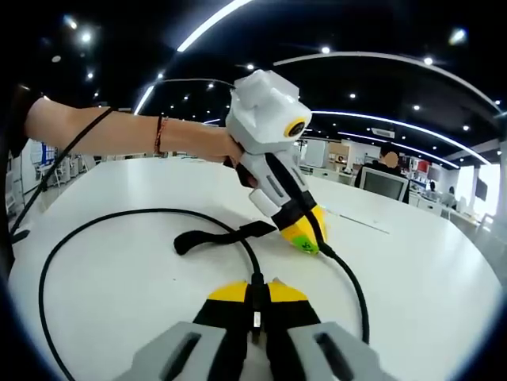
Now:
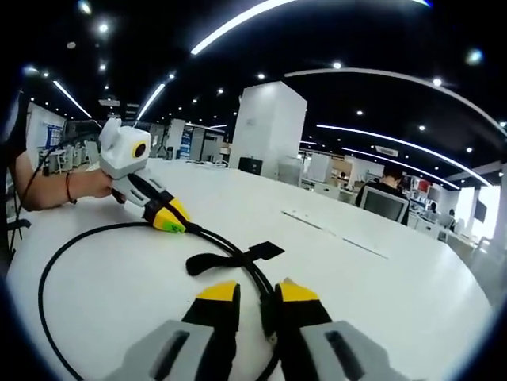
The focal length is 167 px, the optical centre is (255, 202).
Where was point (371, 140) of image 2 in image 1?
[367, 123]
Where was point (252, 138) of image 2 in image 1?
hidden
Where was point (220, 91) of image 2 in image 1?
[210, 86]
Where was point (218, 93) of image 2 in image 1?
[208, 88]
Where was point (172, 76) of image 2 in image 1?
[160, 76]
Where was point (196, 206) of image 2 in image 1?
[189, 195]
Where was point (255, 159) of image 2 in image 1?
hidden
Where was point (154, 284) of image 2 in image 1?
[144, 266]
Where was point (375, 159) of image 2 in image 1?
[372, 141]
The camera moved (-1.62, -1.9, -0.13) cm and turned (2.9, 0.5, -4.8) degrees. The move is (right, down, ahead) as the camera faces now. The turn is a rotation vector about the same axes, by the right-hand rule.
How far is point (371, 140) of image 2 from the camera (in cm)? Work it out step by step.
In image 1: (367, 123)
Lens distortion: too large to triangulate
Depth by eye: about 428.5 cm
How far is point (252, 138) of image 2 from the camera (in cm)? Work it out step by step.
In image 1: hidden, so can't triangulate
Depth by eye: about 299.1 cm
